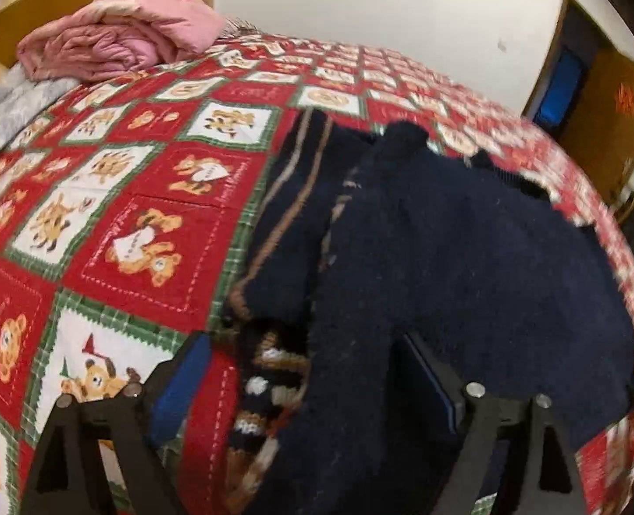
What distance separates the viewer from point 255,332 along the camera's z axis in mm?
99

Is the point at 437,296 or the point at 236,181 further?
the point at 236,181

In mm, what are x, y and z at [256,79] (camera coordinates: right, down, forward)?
(-86, -265, 327)

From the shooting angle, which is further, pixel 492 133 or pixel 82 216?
pixel 492 133

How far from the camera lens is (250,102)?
266 mm

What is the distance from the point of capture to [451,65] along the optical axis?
1.403 m

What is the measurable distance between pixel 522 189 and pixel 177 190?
1.186 feet

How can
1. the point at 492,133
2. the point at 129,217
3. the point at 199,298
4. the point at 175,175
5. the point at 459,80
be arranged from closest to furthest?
the point at 199,298, the point at 129,217, the point at 175,175, the point at 492,133, the point at 459,80

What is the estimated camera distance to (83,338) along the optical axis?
8.9cm

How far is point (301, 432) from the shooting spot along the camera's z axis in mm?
66

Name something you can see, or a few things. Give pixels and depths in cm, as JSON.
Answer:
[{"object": "folded-in sleeve", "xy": [284, 210], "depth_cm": 14.3}]

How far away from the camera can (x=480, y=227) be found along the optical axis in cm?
16.1

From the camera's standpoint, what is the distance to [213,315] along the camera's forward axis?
117mm

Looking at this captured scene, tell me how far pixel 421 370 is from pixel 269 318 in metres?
0.059

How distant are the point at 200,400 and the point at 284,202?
110mm

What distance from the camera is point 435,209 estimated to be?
168 mm

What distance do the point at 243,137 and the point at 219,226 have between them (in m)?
0.114

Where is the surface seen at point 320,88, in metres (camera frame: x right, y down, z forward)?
(0.008, -0.239, 0.325)
